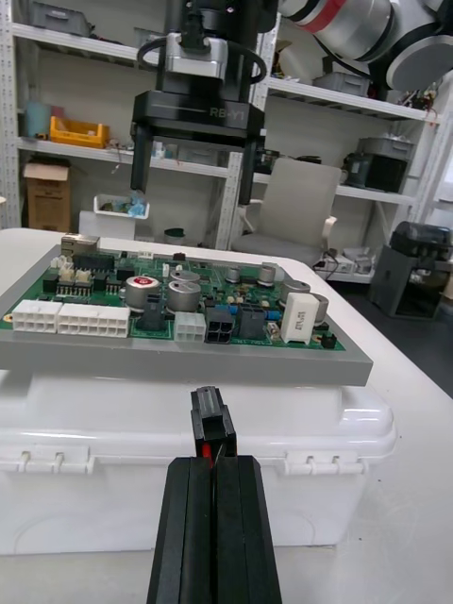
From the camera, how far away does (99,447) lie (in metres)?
0.181

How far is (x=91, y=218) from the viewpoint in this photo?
256.7cm

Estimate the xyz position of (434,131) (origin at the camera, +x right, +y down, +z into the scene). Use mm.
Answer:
(1599, -1282, 2772)

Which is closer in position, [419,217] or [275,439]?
[275,439]

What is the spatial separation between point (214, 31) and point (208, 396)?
298 mm

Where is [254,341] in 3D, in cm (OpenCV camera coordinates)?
(1.6, 2.0, 18.7)

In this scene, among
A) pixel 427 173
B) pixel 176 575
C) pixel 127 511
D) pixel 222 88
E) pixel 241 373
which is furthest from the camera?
pixel 427 173

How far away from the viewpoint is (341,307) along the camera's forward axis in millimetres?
712

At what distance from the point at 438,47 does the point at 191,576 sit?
0.510m

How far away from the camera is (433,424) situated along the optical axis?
399 mm

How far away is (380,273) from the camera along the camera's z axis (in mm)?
2889

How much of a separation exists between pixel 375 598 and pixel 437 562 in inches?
2.38

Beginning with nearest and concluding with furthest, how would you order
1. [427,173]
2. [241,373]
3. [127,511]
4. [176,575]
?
[176,575]
[241,373]
[127,511]
[427,173]

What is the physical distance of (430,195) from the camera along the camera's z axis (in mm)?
2879

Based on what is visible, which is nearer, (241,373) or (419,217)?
(241,373)

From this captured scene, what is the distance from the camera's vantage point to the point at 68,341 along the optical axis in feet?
0.532

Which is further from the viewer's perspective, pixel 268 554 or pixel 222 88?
pixel 222 88

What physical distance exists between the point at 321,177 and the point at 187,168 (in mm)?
894

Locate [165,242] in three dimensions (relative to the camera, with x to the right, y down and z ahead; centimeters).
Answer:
(-46.0, -46.8, 295.9)

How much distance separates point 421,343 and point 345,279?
31.97 inches

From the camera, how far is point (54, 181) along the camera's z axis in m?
2.401

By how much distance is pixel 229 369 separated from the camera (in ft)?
0.577

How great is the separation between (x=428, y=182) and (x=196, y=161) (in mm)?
1793
